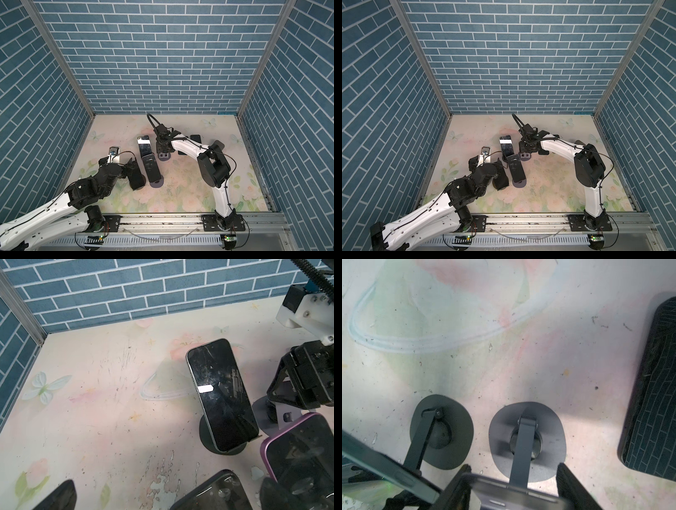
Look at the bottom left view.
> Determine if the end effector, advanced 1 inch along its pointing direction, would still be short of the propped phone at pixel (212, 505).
yes
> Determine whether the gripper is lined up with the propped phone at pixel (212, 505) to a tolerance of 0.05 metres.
no
